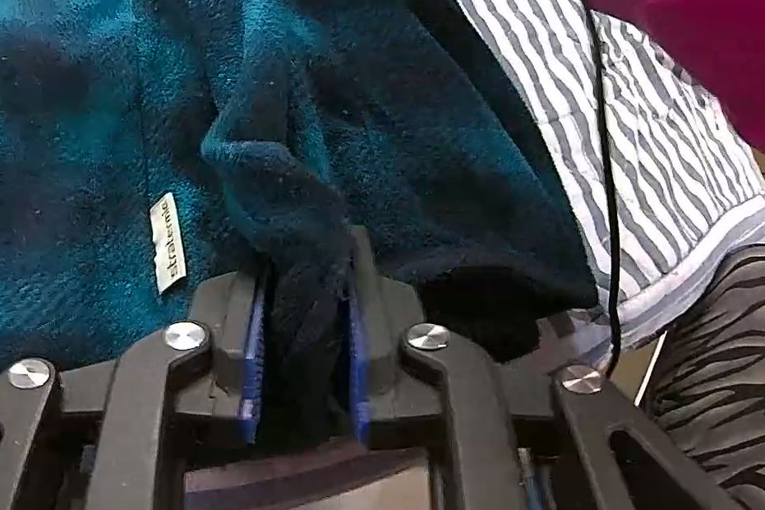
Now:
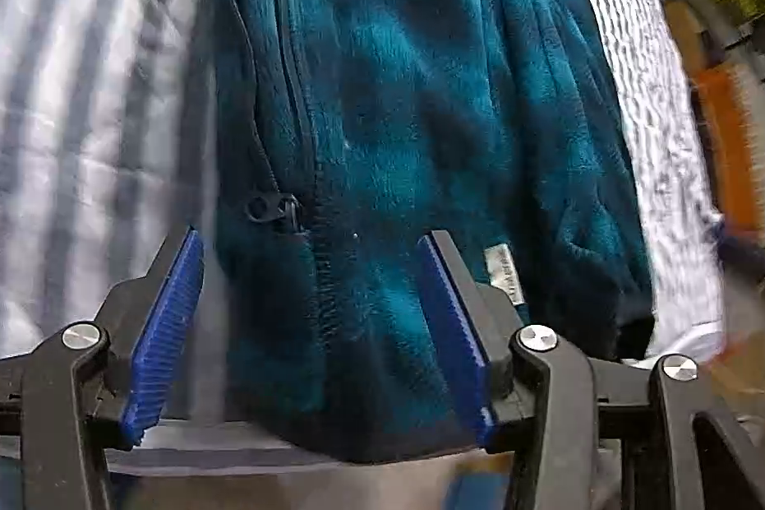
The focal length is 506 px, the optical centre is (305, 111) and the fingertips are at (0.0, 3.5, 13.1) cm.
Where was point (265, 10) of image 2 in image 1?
out of view
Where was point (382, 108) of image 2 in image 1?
out of view
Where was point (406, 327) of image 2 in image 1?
out of view
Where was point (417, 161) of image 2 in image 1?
out of view
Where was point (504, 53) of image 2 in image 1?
out of view
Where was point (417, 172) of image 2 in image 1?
out of view
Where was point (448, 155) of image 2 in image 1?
[23, 96]
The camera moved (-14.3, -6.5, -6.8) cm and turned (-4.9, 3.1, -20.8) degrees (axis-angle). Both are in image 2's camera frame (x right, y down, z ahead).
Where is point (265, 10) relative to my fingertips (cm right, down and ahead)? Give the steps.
Same point in image 1: out of view, so can't triangulate
Depth ≈ 18.3 cm
Right of the camera = (x − centre x) × depth ÷ focal length = (265 − 305) × 18.3 ÷ 506 = -1.4 cm
Down from the camera = (y − centre y) × depth ÷ focal length = (10 − 111) × 18.3 ÷ 506 = -3.7 cm
Offset = (right, down, depth) − fingertips = (-1.4, -3.7, 18.3) − (0.0, 3.5, 13.1) = (-1.4, -7.2, 5.2) cm
Would closing now pinch that exact spot? no
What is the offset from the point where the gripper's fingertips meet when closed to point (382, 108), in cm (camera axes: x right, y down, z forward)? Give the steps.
Same point in image 1: out of view, so can't triangulate
Depth ≈ 19.4 cm
Right of the camera = (x − centre x) × depth ÷ focal length = (382 − 305) × 19.4 ÷ 506 = 3.0 cm
Down from the camera = (y − centre y) × depth ÷ focal length = (108 − 111) × 19.4 ÷ 506 = -0.1 cm
Offset = (right, down, depth) − fingertips = (3.0, -0.1, 19.4) − (0.0, 3.5, 13.1) = (3.0, -3.6, 6.3) cm
Would closing now pinch that exact spot? no
